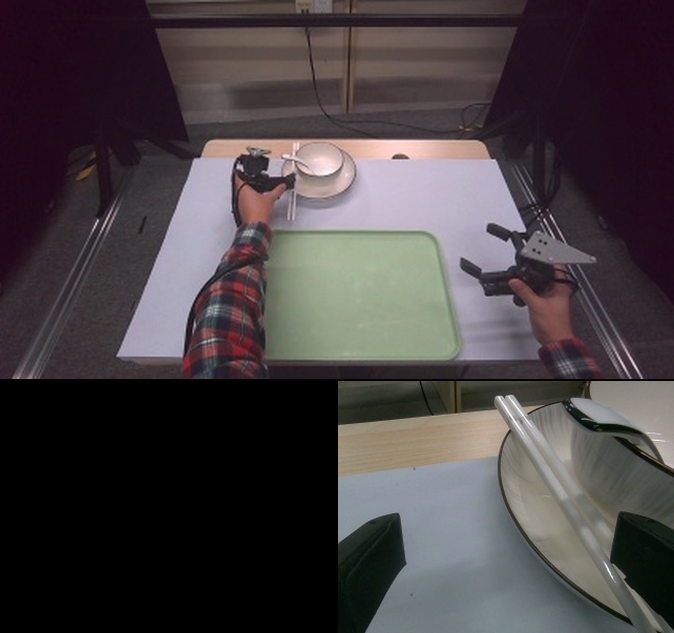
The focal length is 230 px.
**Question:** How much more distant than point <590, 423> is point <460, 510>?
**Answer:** Something like 0.083 m.

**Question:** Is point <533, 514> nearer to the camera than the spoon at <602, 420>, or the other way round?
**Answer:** Closer: the spoon at <602, 420>

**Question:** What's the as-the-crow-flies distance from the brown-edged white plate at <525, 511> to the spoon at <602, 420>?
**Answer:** Estimated: 0.082 m.

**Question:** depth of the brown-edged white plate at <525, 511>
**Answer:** Somewhere near 0.143 m.

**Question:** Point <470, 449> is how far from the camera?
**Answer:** The depth is 0.222 m.

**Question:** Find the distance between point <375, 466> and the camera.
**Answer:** Its depth is about 0.192 m.

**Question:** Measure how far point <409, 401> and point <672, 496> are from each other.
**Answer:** Around 1.646 m.

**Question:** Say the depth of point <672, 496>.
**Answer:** 0.087 m.

